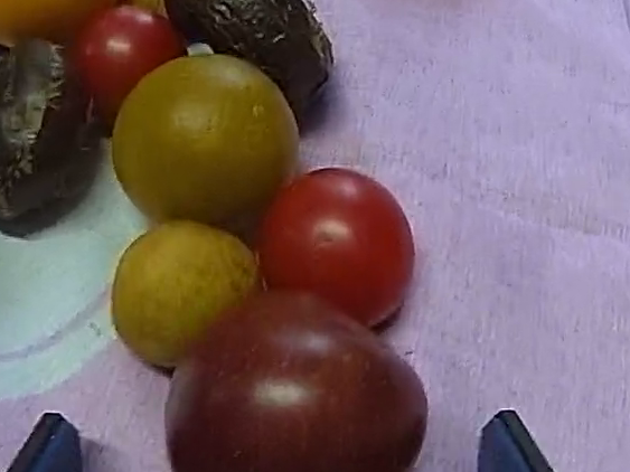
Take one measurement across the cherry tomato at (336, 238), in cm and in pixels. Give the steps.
Actual size ≈ 2.8 cm
Endpoints: (267, 213), (411, 267)
Apparent size = sqrt((411 - 267)^2 + (267 - 213)^2) = 154 px
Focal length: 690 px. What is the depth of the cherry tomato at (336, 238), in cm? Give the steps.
Depth = focal length * actual size / apparent size = 690 * 2.8 / 154 = 12.5 cm
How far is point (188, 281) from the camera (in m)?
0.12
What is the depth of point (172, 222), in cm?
12.8
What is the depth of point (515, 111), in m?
0.17
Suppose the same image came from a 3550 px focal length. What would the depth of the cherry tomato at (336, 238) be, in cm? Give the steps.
Depth = focal length * actual size / apparent size = 3550 * 2.8 / 154 = 64.5 cm
